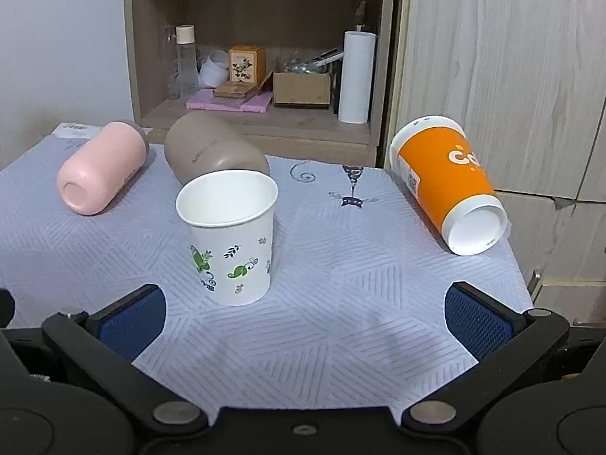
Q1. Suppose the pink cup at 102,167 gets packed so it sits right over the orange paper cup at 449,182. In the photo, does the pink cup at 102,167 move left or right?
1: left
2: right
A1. 2

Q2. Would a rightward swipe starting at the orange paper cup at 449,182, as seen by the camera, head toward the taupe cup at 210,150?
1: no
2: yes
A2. 1

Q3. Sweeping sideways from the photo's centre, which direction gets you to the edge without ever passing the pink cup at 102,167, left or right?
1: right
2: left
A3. 1

